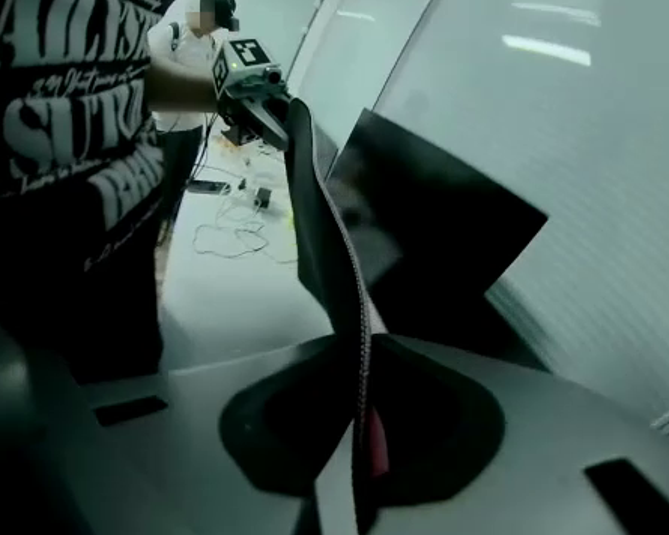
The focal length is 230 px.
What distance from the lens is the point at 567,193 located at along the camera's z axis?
0.283 metres

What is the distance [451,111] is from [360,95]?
1.839 ft

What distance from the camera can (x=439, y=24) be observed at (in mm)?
451

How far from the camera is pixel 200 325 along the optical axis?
1.479 ft

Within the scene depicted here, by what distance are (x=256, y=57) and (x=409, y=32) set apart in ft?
2.632

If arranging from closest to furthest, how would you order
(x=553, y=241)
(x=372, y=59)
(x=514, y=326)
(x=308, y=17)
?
(x=553, y=241) < (x=514, y=326) < (x=372, y=59) < (x=308, y=17)

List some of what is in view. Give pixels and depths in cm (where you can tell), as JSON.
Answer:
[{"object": "dark monitor", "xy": [436, 223], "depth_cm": 36.0}, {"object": "mat", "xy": [325, 223]}]

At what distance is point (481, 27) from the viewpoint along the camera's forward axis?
13.30 inches

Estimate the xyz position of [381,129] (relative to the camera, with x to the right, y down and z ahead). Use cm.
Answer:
(11.4, -35.0, 49.8)

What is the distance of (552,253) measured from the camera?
32.6 centimetres

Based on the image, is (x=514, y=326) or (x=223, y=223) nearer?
(x=514, y=326)

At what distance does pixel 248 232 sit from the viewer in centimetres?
69.6

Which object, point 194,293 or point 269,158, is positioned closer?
point 194,293

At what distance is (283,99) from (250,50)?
9.7 cm

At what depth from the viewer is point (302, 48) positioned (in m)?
1.784

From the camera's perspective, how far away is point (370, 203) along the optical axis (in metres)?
0.525

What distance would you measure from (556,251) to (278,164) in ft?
3.745

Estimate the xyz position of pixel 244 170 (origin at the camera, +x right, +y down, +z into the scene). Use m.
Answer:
(-0.405, -0.409, 0.907)
